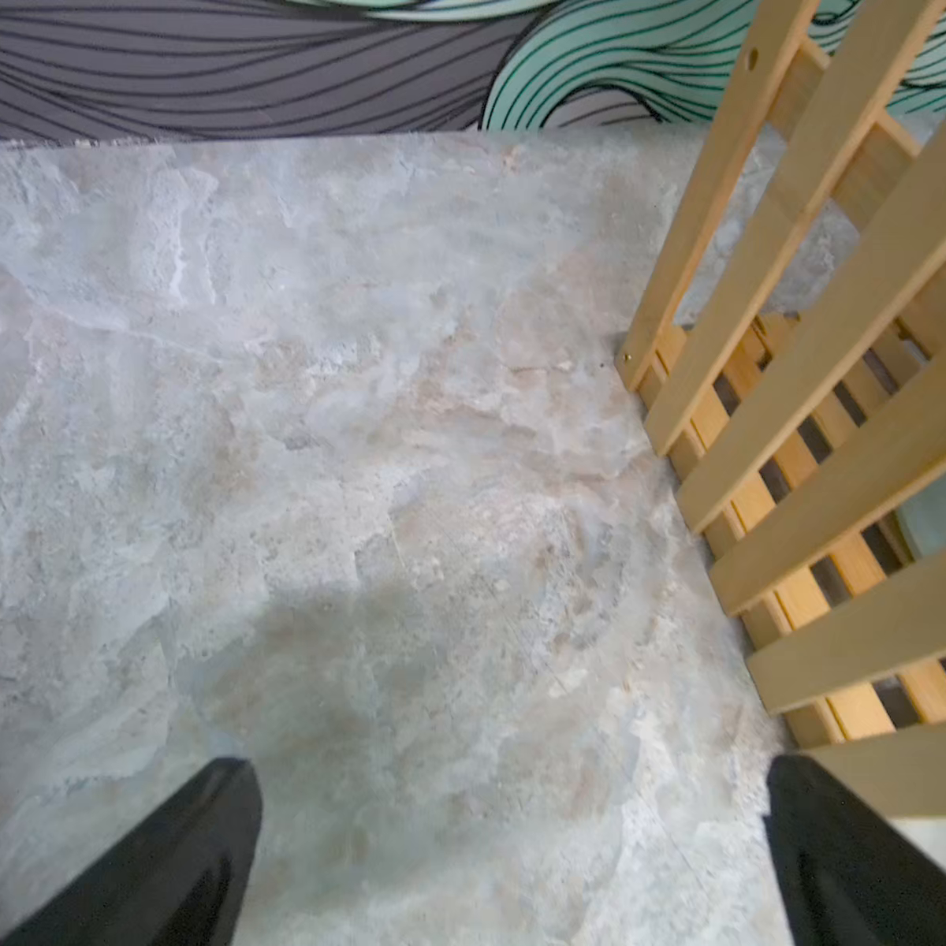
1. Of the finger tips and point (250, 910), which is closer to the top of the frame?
the finger tips
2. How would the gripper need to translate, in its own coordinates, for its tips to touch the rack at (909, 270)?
right: 9.3 cm, up: 7.3 cm, forward: 6.8 cm
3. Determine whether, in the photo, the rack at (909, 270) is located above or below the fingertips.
above
